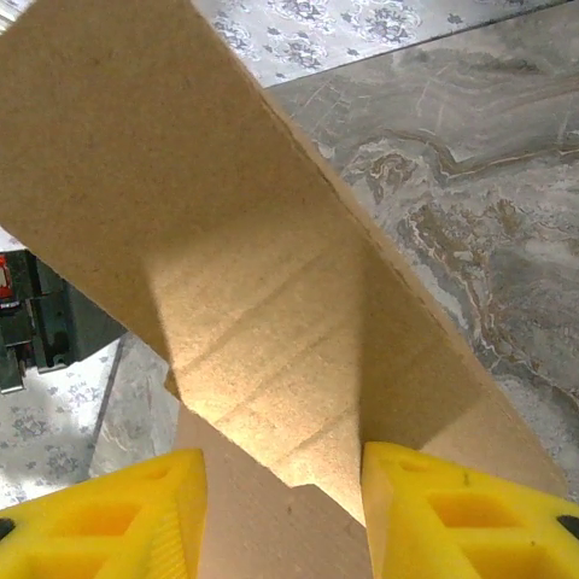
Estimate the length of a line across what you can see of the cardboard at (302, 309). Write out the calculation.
True size ≈ 11.3 cm
Edges: (4, 34), (470, 465)
Apparent size = √((470 − 4)² + (465 − 34)²) = 635 px
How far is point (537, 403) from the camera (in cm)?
30.9
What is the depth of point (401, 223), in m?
0.420
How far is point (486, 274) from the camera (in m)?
0.353
